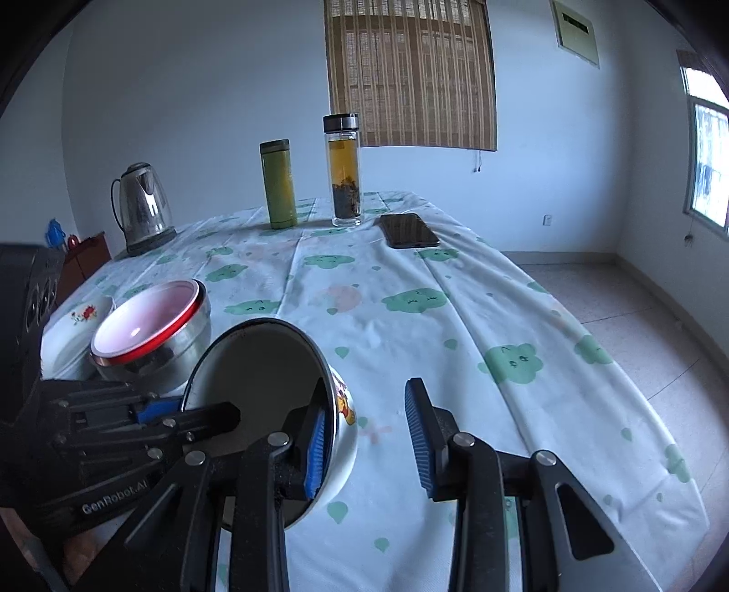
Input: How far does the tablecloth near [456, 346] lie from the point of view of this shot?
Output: 229 mm
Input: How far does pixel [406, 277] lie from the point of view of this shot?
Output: 336 mm
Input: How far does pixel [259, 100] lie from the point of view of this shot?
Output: 1322 mm
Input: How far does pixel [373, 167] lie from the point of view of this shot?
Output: 1715 mm
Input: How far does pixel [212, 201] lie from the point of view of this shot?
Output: 1667 mm
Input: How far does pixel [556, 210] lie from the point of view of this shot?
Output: 1909 mm
